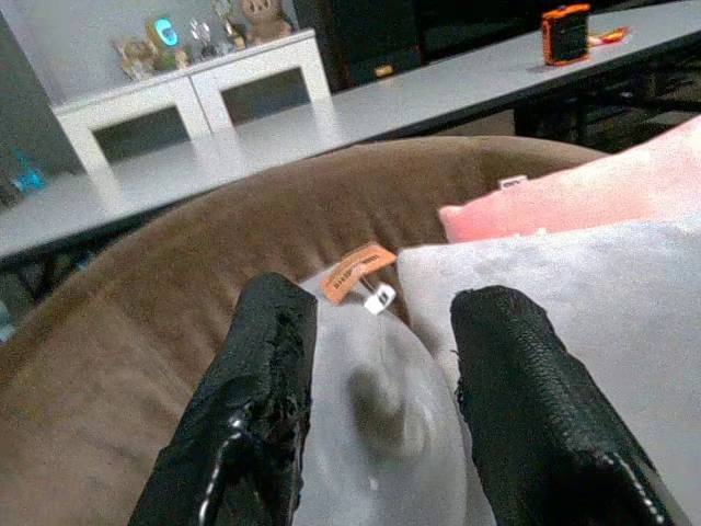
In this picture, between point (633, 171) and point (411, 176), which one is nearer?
point (633, 171)

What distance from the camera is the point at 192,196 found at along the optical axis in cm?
63.0

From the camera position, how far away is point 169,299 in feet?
1.554

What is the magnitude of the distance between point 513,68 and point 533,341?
93.7 cm

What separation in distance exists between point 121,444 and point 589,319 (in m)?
0.397

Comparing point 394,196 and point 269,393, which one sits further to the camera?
point 394,196

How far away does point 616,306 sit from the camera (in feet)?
0.824

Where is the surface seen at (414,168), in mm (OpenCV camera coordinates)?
(80, -115, 563)

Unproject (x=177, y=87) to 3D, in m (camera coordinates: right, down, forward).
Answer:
(-0.455, -0.450, 1.155)

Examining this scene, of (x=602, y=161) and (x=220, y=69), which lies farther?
(x=220, y=69)

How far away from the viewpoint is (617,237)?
0.917ft

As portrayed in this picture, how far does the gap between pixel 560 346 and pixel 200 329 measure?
45.2cm

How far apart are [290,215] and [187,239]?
0.122 meters

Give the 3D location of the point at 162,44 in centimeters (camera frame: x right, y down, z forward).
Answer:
(-58.4, -66.1, 135.8)

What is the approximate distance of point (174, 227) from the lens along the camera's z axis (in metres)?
0.519

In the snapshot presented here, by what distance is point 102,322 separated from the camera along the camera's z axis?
17.40 inches

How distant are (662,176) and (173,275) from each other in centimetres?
48.5

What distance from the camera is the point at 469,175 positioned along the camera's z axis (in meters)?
0.551

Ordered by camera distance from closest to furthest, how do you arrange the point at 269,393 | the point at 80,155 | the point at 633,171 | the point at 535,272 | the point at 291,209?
the point at 269,393, the point at 535,272, the point at 633,171, the point at 291,209, the point at 80,155

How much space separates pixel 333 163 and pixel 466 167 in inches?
6.64

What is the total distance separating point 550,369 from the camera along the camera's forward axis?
0.215 ft

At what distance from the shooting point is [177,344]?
1.515 feet

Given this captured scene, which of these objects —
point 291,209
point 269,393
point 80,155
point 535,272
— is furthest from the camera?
point 80,155
